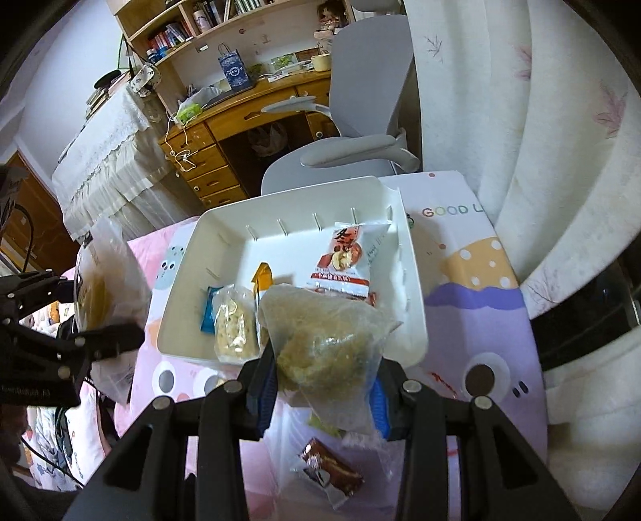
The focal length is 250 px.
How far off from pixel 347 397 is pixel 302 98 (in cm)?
104.9

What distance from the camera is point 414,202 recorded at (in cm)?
37.8

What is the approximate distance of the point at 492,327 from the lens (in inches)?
9.67

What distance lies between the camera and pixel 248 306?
31.8 cm

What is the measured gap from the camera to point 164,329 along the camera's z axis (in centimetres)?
27.0

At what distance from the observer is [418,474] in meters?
0.042

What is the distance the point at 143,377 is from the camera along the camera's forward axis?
33.5 cm

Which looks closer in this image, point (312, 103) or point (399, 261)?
point (399, 261)

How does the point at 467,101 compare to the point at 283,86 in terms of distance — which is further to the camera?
the point at 283,86

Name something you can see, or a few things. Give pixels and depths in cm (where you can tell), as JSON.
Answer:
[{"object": "red packet", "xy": [345, 257], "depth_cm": 29.3}, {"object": "green packet", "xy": [325, 425]}, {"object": "clear cracker bag", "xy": [234, 329]}, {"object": "wooden desk", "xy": [240, 132]}, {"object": "blue packet", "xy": [210, 309], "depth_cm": 34.3}, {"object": "grey office chair", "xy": [361, 120], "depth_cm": 65.7}]

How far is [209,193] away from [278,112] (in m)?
0.779

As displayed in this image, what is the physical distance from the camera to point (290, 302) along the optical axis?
0.374 feet

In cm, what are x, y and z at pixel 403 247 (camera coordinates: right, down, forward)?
(9.9, -3.4, 28.6)

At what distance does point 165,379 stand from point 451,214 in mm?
543

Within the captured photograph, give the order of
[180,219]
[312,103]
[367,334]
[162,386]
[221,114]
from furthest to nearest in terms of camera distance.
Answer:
[180,219]
[221,114]
[312,103]
[162,386]
[367,334]

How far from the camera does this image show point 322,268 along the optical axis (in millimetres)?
320

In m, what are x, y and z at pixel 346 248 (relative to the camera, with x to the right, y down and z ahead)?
(0.031, -0.034, 0.301)

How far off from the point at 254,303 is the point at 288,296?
21.9cm
